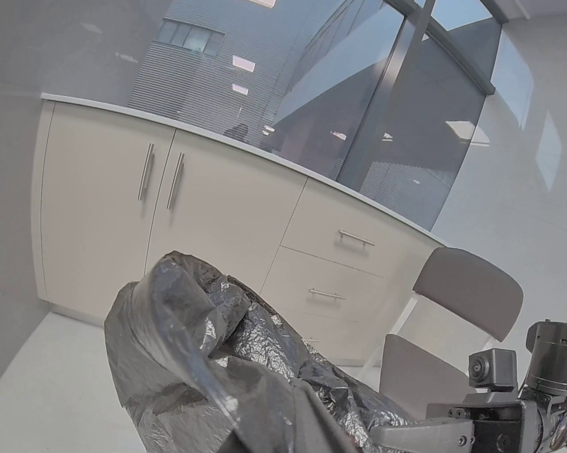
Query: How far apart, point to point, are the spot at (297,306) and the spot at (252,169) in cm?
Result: approximately 48.9 centimeters
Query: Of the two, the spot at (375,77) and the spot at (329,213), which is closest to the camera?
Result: the spot at (329,213)
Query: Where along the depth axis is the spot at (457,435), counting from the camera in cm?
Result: approximately 8.3 centimeters
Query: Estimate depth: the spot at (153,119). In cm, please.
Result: approximately 50.6 centimeters
